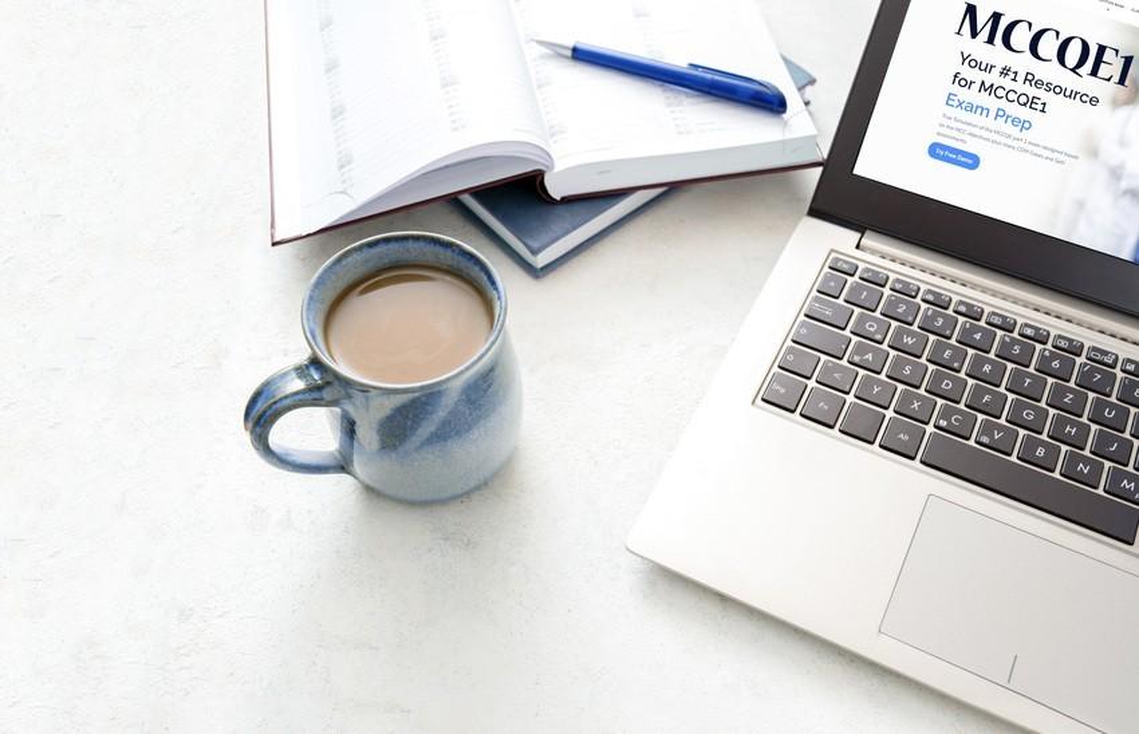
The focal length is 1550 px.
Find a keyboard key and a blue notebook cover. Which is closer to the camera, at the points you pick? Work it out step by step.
Keyboard key: pixel (1032, 488), depth ≈ 68.0 cm
Blue notebook cover: pixel (563, 220), depth ≈ 77.4 cm
Depths: 68.0 < 77.4
Closer: keyboard key
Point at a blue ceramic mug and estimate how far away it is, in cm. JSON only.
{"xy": [398, 417], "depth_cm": 62.9}
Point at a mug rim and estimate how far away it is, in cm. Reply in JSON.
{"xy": [421, 383], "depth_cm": 61.3}
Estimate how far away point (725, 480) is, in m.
0.688
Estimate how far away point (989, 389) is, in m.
0.706
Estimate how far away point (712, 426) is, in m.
0.702
